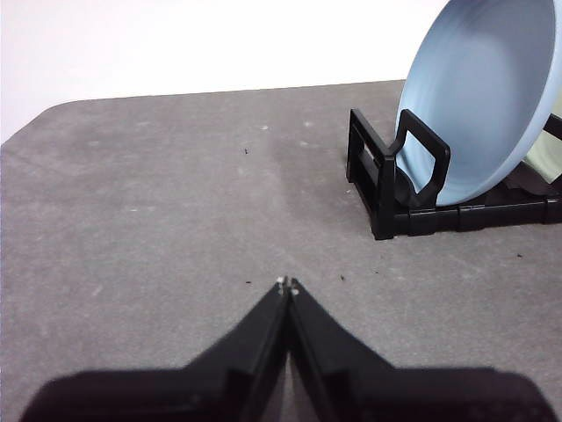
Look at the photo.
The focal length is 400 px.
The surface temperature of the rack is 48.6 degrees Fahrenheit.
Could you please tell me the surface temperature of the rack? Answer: 48.6 degrees Fahrenheit
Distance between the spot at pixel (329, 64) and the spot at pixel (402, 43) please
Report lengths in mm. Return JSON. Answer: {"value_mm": 137}
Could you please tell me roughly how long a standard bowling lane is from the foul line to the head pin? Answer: About 60 feet
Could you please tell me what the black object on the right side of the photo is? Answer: A dish rack
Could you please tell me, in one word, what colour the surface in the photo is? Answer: Grey
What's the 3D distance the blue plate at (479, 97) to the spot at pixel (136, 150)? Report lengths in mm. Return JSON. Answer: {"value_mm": 409}
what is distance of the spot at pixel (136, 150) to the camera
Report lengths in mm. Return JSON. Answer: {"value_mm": 528}
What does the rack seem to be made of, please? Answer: It seems to be made of black plastic.
